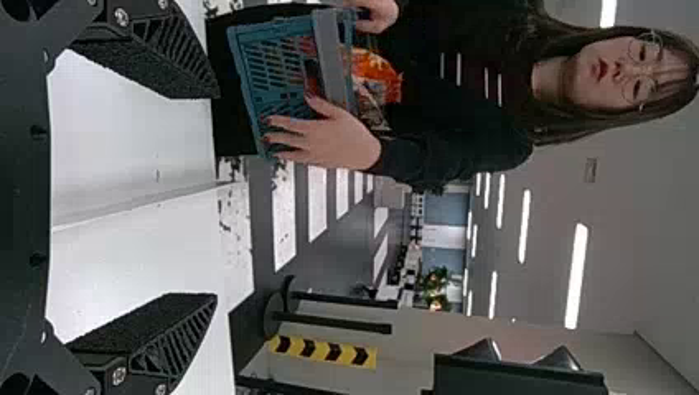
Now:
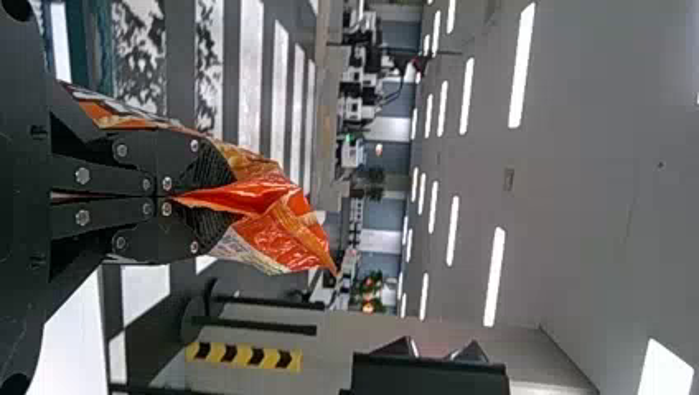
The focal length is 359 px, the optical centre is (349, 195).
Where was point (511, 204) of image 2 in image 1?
[595, 198]
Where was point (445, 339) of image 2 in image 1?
[526, 342]
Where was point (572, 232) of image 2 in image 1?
[676, 229]
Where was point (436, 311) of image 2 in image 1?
[507, 311]
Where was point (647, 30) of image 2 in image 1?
out of view
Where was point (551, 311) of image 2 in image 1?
[649, 317]
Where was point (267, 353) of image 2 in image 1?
[344, 349]
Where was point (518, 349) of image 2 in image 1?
[610, 357]
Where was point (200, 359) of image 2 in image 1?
[281, 352]
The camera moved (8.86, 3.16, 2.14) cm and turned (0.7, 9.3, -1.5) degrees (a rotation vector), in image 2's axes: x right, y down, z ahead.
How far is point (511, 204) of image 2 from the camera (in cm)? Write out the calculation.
Match in image 1: (595, 198)
Lens distortion: small
Corrected for the turn = (595, 198) rotated by (-0.7, -9.3, 1.5) degrees = (517, 207)
Parallax in x = 517 − 511 = 6 px, too small to triangulate
Depth by eye ≈ 386.3 cm
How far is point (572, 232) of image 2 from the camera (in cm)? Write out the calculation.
Match in image 1: (676, 229)
Lens distortion: small
Corrected for the turn = (676, 229) rotated by (-0.7, -9.3, 1.5) degrees = (582, 236)
Parallax in x = 582 − 572 = 10 px
Pixels from centre = 582 − 349 = 233 px
Depth = (focal length × move right − pixels from centre × move ahead) / parallax = (359 × 8.86 − 233 × 2.14) / 10 = (3180.74 − 498.62) / 10 = 2682.12 / 10 = 268.2 cm
